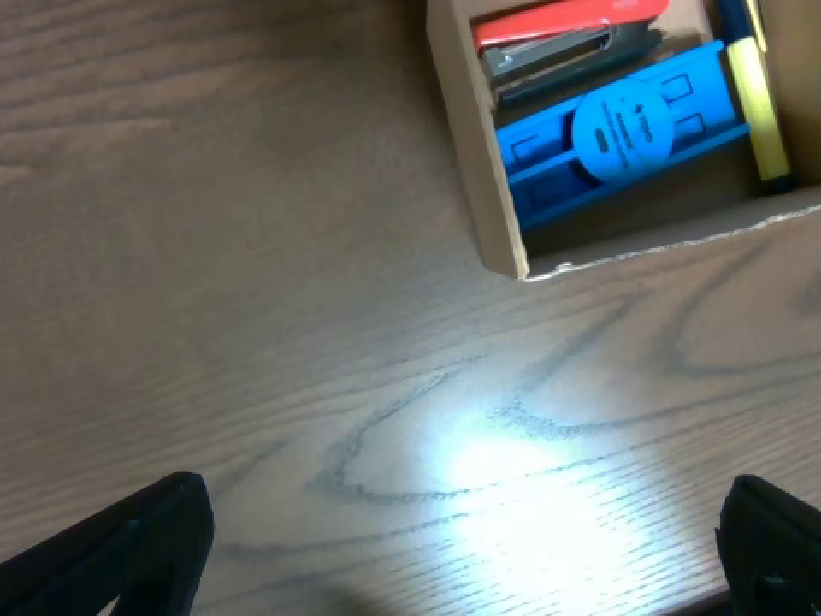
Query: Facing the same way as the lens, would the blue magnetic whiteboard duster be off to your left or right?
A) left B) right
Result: B) right
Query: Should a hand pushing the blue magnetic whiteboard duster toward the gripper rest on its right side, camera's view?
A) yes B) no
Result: A) yes
